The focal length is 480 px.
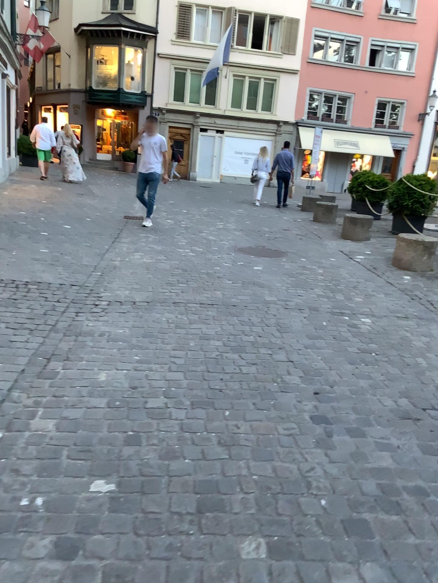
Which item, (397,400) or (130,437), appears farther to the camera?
(397,400)

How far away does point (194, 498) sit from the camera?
5.75 feet

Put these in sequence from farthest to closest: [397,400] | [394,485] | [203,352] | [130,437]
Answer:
[203,352] > [397,400] > [130,437] > [394,485]

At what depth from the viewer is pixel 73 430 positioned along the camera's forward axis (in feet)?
6.97

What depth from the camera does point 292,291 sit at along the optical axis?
4621 millimetres

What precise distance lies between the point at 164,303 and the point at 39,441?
6.71ft

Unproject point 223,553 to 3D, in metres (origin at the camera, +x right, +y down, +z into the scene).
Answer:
(0.02, 0.85, 1.52)

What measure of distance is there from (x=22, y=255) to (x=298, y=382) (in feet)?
11.1

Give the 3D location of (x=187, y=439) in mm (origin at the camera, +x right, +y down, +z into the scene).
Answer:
(-136, 679, 2111)

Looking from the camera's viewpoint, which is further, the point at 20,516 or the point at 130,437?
the point at 130,437

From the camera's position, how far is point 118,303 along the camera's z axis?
3918mm

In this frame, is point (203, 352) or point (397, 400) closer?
point (397, 400)

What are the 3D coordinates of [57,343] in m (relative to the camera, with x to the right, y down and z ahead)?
(-1.02, 0.37, 3.04)

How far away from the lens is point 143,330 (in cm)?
338

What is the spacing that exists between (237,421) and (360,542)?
0.81 meters

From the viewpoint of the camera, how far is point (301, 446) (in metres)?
2.12

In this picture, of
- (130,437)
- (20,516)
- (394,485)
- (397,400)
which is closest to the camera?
(20,516)

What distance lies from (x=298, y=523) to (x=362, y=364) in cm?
160

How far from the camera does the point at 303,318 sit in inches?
152

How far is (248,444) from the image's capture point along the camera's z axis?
6.93ft

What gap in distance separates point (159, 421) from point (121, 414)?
19 centimetres

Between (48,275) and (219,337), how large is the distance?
1982 millimetres

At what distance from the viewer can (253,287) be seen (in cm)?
465
